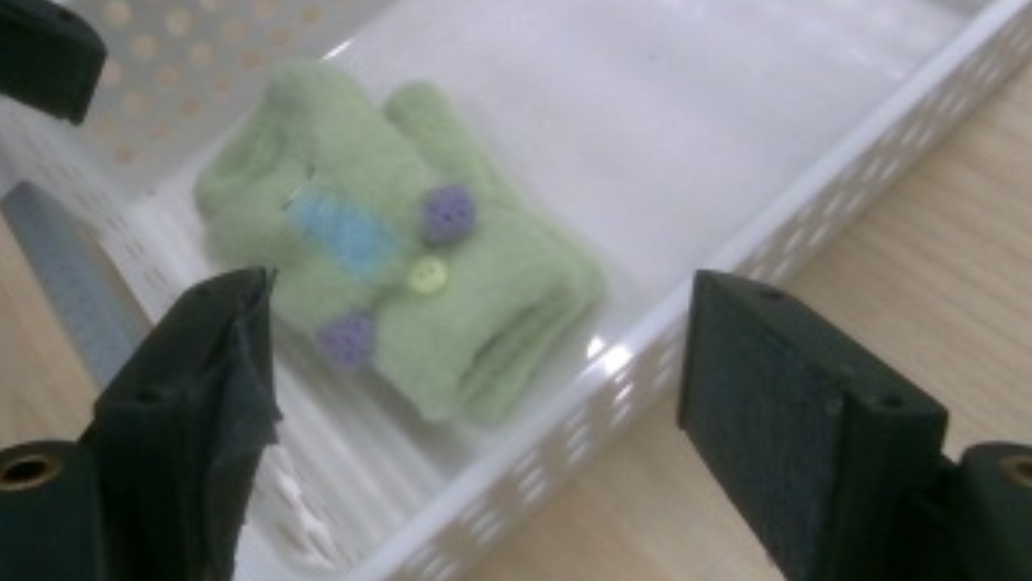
**What's the green fuzzy cloth at (439, 285)'s width?**
around 7.5 cm

**Measure longest side of the green fuzzy cloth at (439, 285).**
around 11.6 cm

**the green fuzzy cloth at (439, 285) vs the white perforated basket at (711, 26), which is further away**
the white perforated basket

